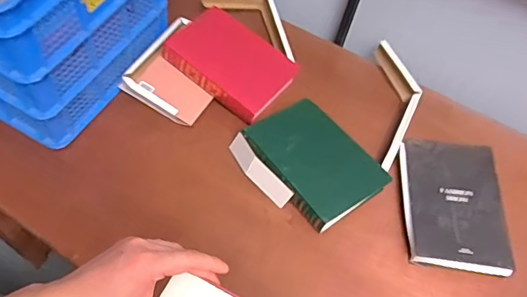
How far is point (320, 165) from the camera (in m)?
0.918
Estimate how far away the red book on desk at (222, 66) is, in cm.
105.0
